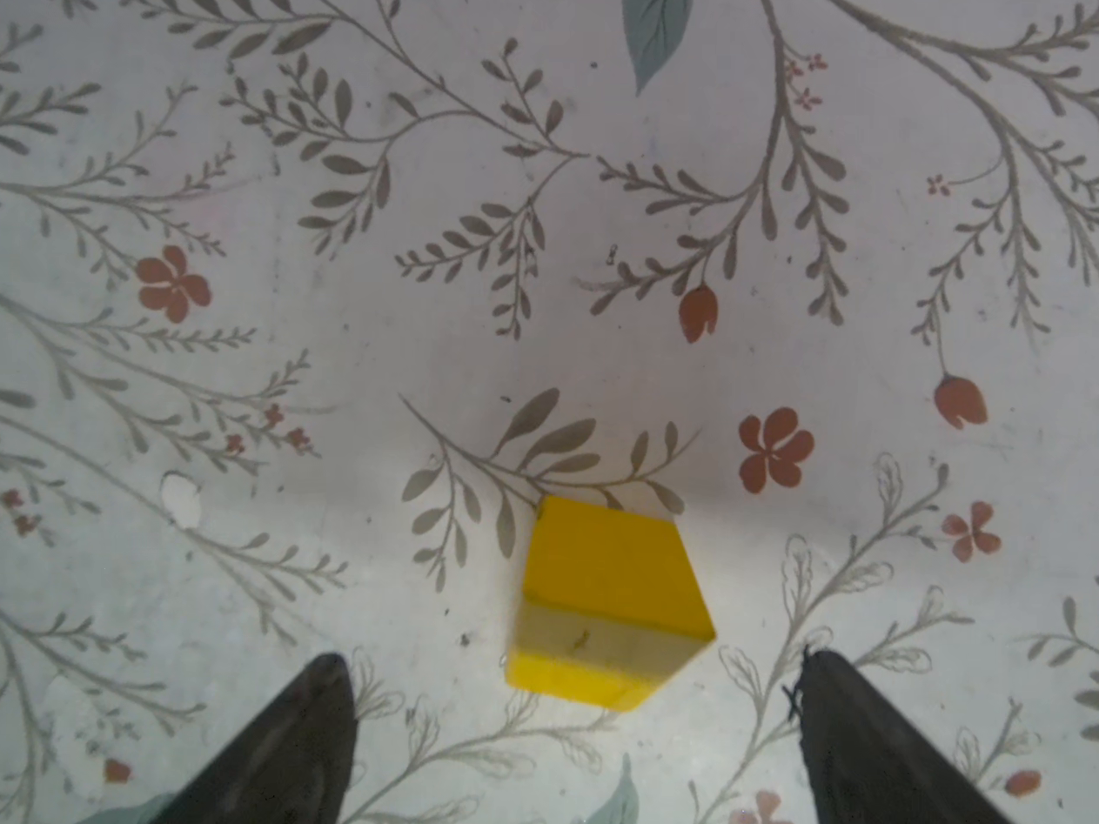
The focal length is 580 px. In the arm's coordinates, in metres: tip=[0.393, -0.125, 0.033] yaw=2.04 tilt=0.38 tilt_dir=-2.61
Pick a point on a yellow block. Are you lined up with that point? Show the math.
Yellow block: pixel (612, 617)
Going straight down, the gripper lands at: (579, 681)
Gap right in the picture ≈ 0.005 m
Gap up in the picture ≈ 0.014 m
Picture right, in the arm's axes = (cos(yaw), sin(yaw)) = (cos(2.04), sin(2.04)) = (-0.452, 0.892)
Picture up, in the arm's axes = (-sin(yaw), cos(yaw)) = (-0.892, -0.452)
Move = gap right × picture right + gap up × picture up = 0.005 × (-0.452, 0.892) + 0.014 × (-0.892, -0.452) = (-0.015, -0.002) m
Target = tip + move = (0.393, -0.125) + (-0.015, -0.002) = (0.378, -0.127) m
Length of the move = √((-0.015)² + (-0.002)²) = 0.015 m
Lined up (within 0.02 m)? 0.015 < 0.02, so yes
